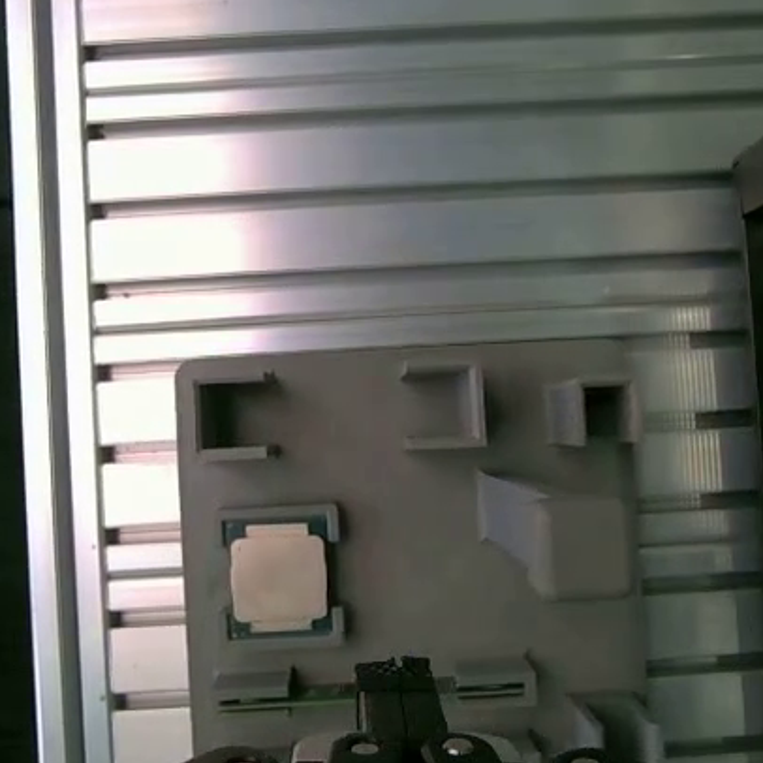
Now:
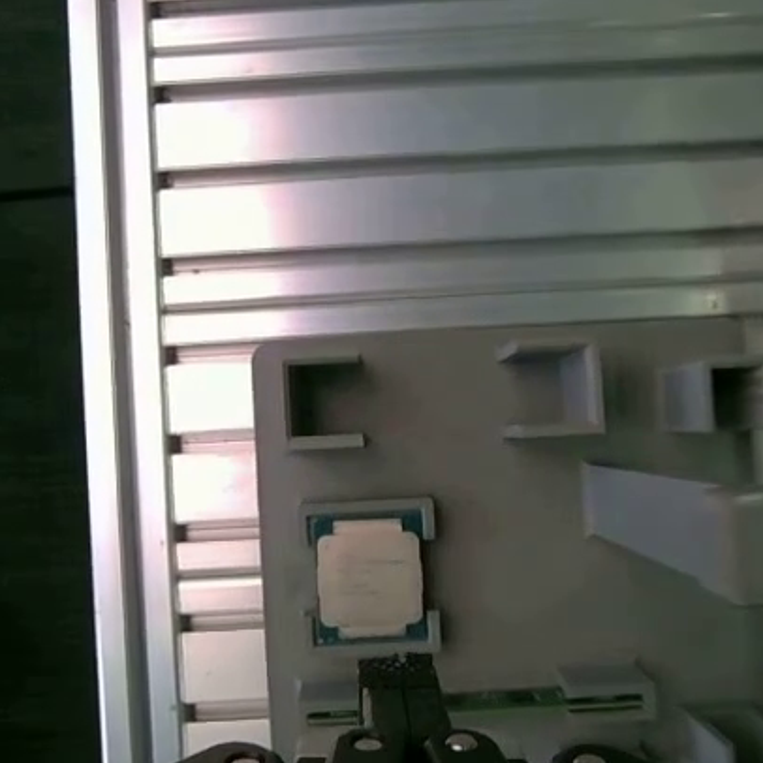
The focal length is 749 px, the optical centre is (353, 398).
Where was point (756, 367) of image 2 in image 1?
[624, 385]
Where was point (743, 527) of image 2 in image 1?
[556, 533]
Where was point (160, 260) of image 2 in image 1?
[93, 285]
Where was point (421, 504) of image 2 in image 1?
[327, 510]
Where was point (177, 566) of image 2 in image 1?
[108, 567]
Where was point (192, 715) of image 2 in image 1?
[122, 704]
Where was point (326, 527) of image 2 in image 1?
[239, 531]
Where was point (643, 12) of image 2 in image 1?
[537, 57]
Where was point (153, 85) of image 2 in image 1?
[86, 123]
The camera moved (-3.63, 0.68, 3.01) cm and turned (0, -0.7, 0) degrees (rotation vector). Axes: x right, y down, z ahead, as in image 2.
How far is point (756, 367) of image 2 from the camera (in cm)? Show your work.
In image 1: (624, 385)
Lens distortion: small
Corrected for the turn = (624, 385) rotated by (0, 0.7, 0) degrees = (634, 385)
Parallax in x = 634 − 756 = -122 px
Pixels from centre = 634 − 353 = 281 px
Depth = (focal length × move right − pixels from centre × move ahead) / parallax = (749 × (-3.63) − 281 × 3.01) / (-122) = (-2718.87 − 845.81) / (-122) = -3564.68 / (-122) = 29.2 cm
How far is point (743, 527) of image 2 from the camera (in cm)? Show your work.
In image 1: (556, 533)
Lens distortion: small
Corrected for the turn = (556, 533) rotated by (0, 0.7, 0) degrees = (566, 533)
Parallax in x = 566 − 743 = -177 px
Pixels from centre = 566 − 353 = 213 px
Depth = (focal length × move right − pixels from centre × move ahead) / parallax = (749 × (-3.63) − 213 × 3.01) / (-177) = (-2718.87 − 641.13) / (-177) = -3360 / (-177) = 19.0 cm
